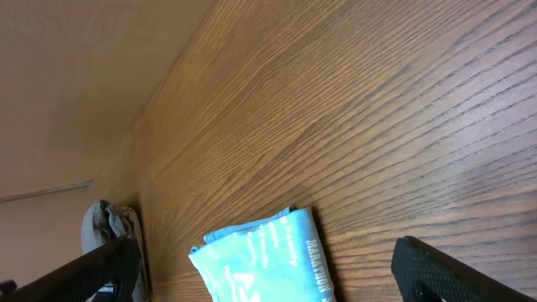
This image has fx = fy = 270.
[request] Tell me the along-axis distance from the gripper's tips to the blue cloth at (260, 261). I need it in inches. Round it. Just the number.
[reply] 6
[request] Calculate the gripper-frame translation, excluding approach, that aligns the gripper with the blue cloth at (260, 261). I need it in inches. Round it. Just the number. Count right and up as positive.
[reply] +0, -7
